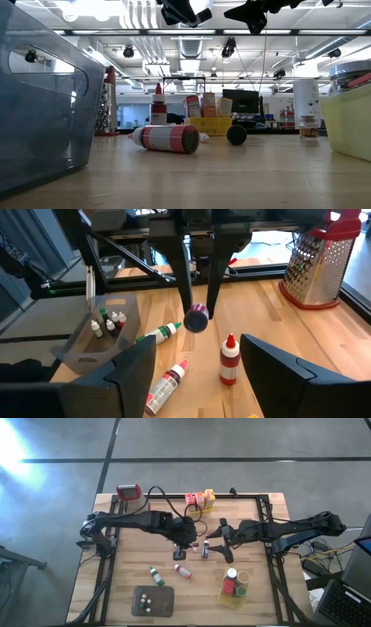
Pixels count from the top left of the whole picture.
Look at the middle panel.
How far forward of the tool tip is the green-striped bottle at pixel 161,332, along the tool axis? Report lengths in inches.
Approx. 11.9 in.
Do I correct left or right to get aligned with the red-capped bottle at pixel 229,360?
The answer is right.
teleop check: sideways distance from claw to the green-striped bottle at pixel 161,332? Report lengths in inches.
Roughly 2.6 in left for the green-striped bottle at pixel 161,332.
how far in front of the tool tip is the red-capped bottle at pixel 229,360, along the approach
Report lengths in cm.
I'd say 16.7 cm.
